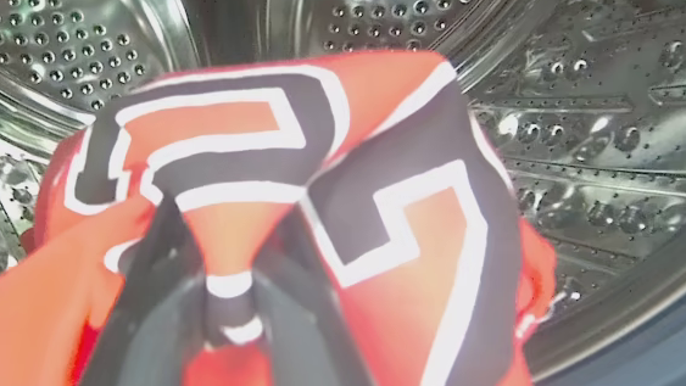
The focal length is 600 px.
What's the z-distance of the spot at pixel column 289, row 26 from the camera? Answer in centimeters. No need to be exact. Tell me briefly.
I'd say 45 cm.
Determine whether the spot at pixel column 410, row 6 is located at a distance greater than 36 cm from the camera.
yes
which is nearer, the spot at pixel column 185, row 56 or the spot at pixel column 631, row 353
Tell me briefly.
Should be the spot at pixel column 631, row 353.
In this picture, how far from the camera is the spot at pixel column 265, row 22? Answer in centimeters. No need to be exact. Tell me briefly.
The depth is 45 cm.
What's the distance between the spot at pixel column 631, row 353 and the spot at pixel column 289, row 26? Answer in centimeters. No need to be exact. Tell me briefly.
Close to 33 cm.
